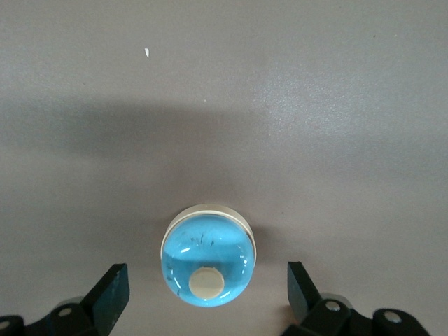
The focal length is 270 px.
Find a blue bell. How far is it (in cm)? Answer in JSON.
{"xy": [208, 262], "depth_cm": 15.4}
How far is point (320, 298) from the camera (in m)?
0.115
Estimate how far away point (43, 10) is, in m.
0.160
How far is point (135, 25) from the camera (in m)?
0.163
